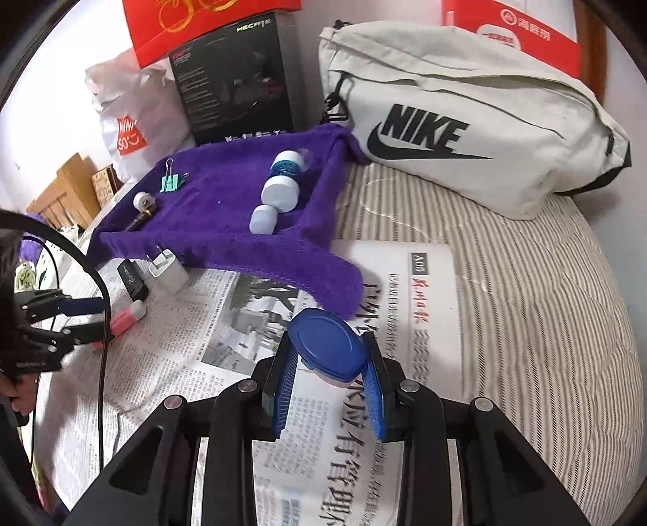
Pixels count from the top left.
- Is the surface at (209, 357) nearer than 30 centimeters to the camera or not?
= Yes.
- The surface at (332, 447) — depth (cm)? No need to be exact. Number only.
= 11
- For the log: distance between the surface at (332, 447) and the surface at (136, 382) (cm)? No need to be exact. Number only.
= 16
